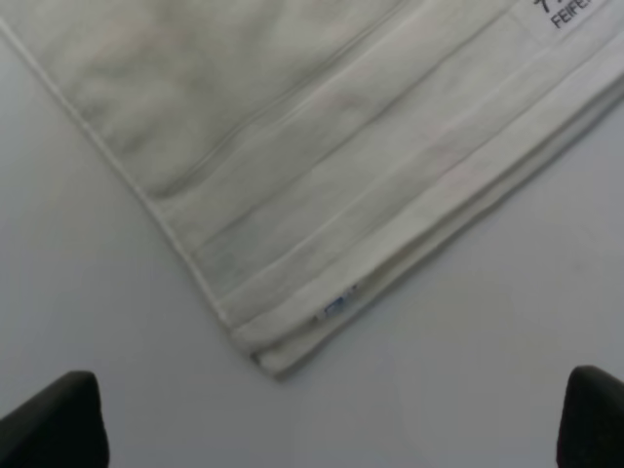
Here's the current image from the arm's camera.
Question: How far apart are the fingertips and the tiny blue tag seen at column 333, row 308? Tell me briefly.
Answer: I'd put it at 0.208 m.

